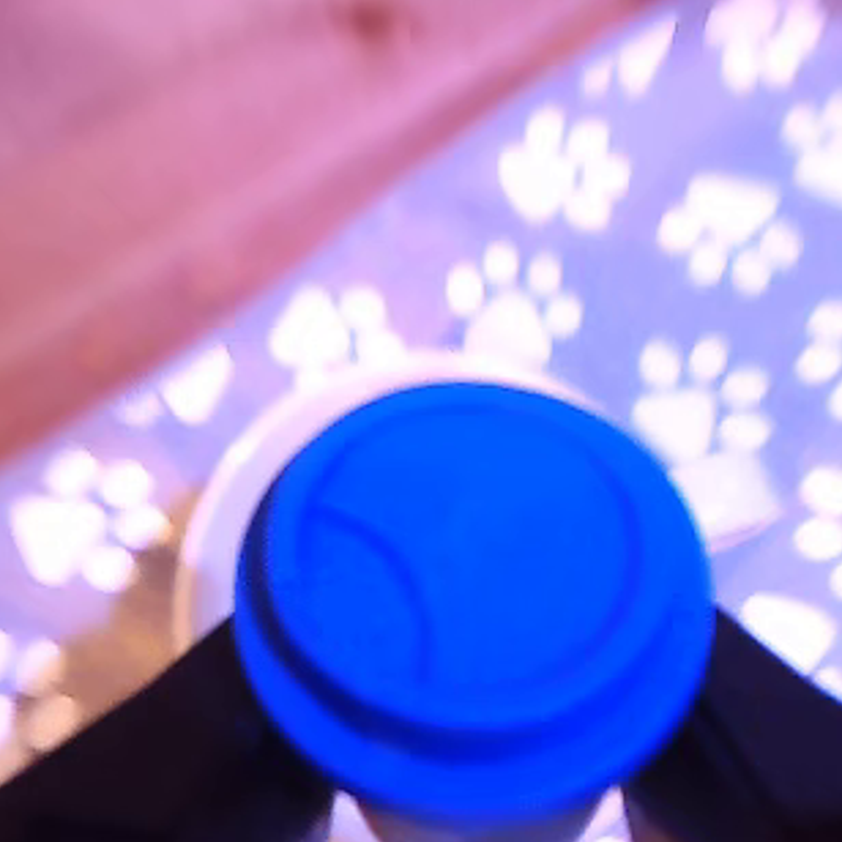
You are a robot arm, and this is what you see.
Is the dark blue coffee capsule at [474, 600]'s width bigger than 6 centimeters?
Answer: No.
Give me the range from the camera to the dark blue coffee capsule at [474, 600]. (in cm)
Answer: 8.4
